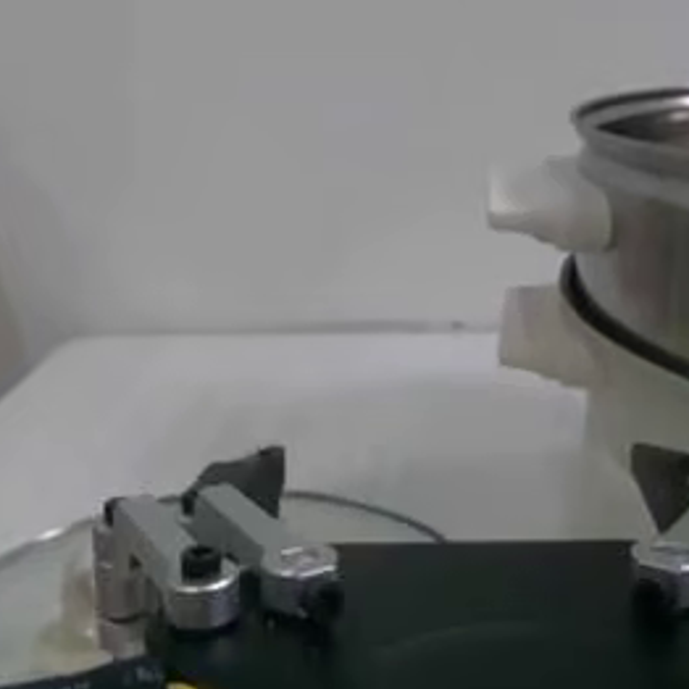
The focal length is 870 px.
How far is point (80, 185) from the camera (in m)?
0.702
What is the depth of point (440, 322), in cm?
72.6
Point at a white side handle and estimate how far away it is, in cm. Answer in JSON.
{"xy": [550, 203], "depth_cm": 32.1}
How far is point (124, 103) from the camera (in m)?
0.683
